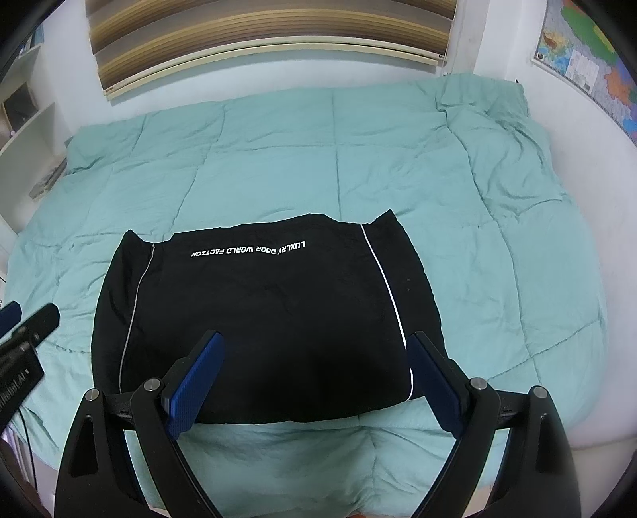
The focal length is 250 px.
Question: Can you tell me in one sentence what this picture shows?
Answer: A black piece of fabric with white lettering and white piping lies on a light teal quilt, with two black gripper arms with blue pads in front of it and a striped window blind behind.

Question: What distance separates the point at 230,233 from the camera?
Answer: approx. 424 mm

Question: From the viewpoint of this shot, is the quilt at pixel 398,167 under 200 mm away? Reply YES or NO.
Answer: NO

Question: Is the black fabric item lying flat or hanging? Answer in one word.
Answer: Flat

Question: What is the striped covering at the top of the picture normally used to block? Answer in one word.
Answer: Light

